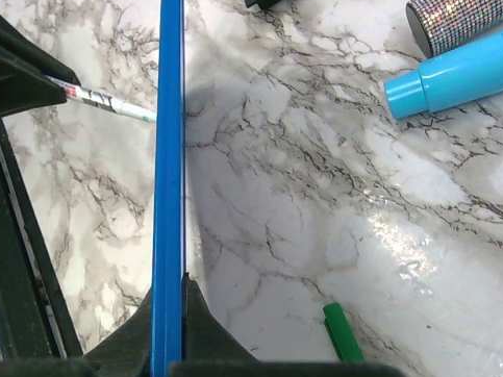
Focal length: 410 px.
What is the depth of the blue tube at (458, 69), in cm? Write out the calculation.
Physical size ≈ 3.0 cm
Edge pixels: (452, 51), (468, 100)
Size in pixels = √((468 - 452)² + (100 - 51)²) = 52 px
Depth = focal length · physical size / size in pixels = 410 · 3.0 / 52 = 23.7 cm
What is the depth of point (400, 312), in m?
0.24
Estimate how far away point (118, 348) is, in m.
0.09
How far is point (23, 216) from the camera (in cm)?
46.1
